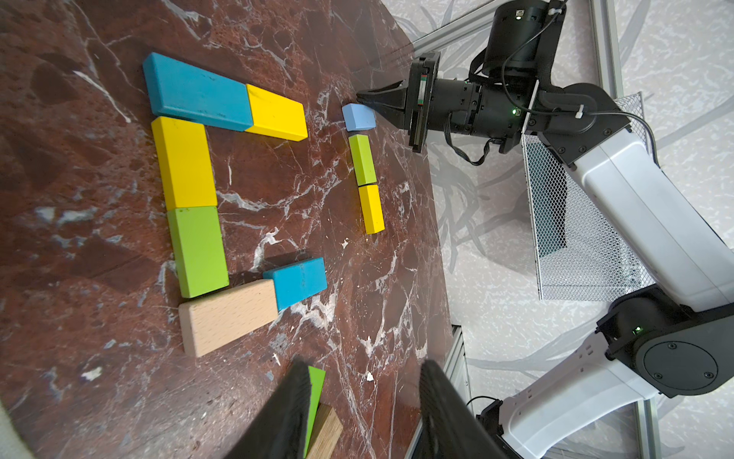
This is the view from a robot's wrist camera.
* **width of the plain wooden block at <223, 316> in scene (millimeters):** 31
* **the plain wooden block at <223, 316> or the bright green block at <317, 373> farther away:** bright green block
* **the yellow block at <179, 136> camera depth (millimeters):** 154
